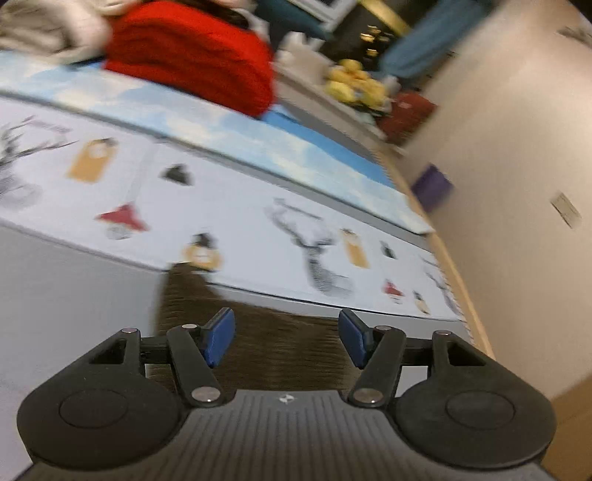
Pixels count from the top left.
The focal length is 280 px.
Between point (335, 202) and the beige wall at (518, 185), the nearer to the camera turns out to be point (335, 202).
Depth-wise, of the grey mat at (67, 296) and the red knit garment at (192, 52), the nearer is the grey mat.
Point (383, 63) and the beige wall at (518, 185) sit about 126 cm from each other.
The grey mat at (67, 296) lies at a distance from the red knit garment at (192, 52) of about 68 cm.
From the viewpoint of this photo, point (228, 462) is 4 cm away.
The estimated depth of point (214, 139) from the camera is 62 cm.
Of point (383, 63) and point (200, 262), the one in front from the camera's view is point (200, 262).
